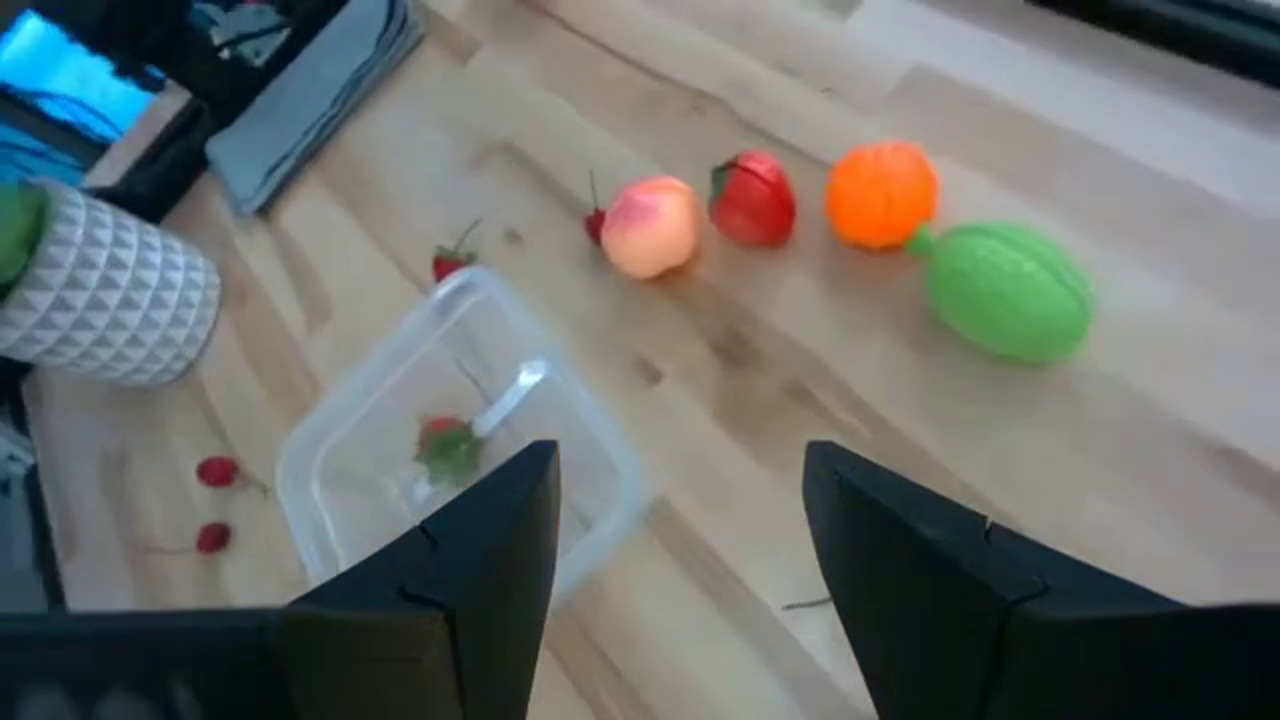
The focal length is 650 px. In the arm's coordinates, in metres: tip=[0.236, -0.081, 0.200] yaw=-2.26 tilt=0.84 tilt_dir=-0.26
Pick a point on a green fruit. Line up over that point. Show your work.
Green fruit: at (1007, 287)
Going straight down, the gripper lands at: (861, 564)
Error right in the image ≈ 0.074 m
Error up in the image ≈ 0.102 m
Image right, in the arm's axes = (cos(yaw), sin(yaw)) = (cos(-2.26), sin(-2.26)) = (-0.636, -0.772)
Image up, in the arm's axes = (-sin(yaw), cos(yaw)) = (0.772, -0.636)
Move = error right × image right + error up × image up = 0.074 × (-0.636, -0.772) + 0.102 × (0.772, -0.636) = (0.032, -0.122) m
Goal = tip + move = (0.236, -0.081) + (0.032, -0.122) = (0.268, -0.203) m
Length of the move = √(0.032² + (-0.122)²) = 0.126 m
Lined up to begin with (within 0.02 m)? 0.126 ≥ 0.02, so no
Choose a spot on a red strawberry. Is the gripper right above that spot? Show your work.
Red strawberry: at (451, 259)
Going straight down, the gripper lands at: (861, 564)
Error right in the image ≈ -0.245 m
Error up in the image ≈ 0.208 m
Image right, in the arm's axes = (cos(yaw), sin(yaw)) = (cos(-2.26), sin(-2.26)) = (-0.636, -0.772)
Image up, in the arm's axes = (-sin(yaw), cos(yaw)) = (0.772, -0.636)
Move = error right × image right + error up × image up = -0.245 × (-0.636, -0.772) + 0.208 × (0.772, -0.636) = (0.316, 0.057) m
Goal = tip + move = (0.236, -0.081) + (0.316, 0.057) = (0.552, -0.024) m
Length of the move = √(0.316² + 0.057²) = 0.321 m
Lined up (within 0.02 m)? 0.321 ≥ 0.02, so no
